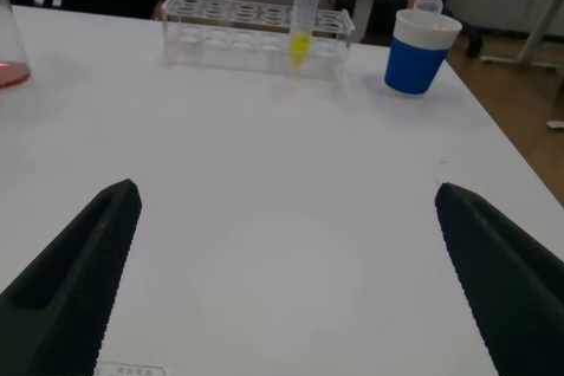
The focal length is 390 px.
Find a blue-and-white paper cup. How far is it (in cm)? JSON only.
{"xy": [421, 45], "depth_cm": 45.4}
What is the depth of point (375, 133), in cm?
43.2
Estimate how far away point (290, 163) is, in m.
0.376
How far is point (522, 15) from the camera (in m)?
3.144
